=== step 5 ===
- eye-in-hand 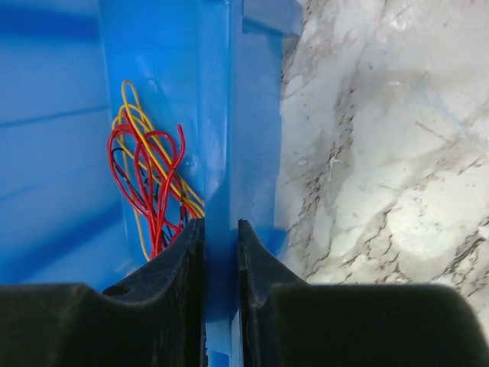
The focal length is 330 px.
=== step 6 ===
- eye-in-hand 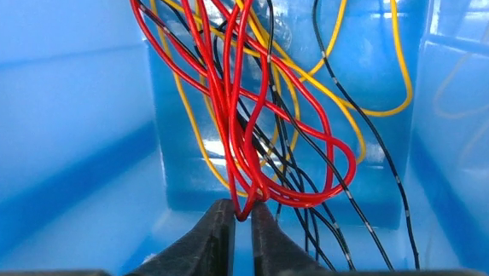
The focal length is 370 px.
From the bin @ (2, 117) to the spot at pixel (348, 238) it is 15.7 cm.
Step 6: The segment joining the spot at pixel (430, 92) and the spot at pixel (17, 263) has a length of 15.7 cm.
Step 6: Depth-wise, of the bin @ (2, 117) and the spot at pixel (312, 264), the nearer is the spot at pixel (312, 264).
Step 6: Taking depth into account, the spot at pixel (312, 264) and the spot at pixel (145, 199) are 12.6 cm apart.
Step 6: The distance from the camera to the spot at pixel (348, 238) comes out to 18.6 cm.
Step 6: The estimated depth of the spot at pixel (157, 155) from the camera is 19.9 cm.
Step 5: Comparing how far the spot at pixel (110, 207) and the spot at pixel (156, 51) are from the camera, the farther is the spot at pixel (110, 207).
